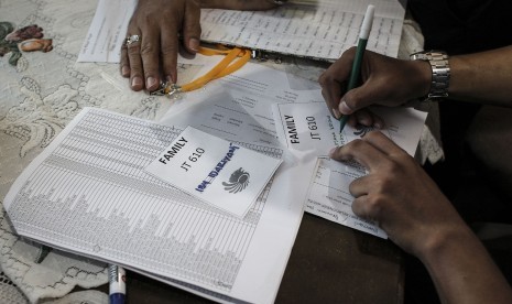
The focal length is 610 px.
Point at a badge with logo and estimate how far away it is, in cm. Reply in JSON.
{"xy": [215, 170], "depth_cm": 60.7}
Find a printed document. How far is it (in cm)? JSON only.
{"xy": [336, 173], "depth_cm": 61.1}
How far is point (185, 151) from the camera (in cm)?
62.4
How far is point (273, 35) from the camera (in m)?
0.764
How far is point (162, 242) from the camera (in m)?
0.554
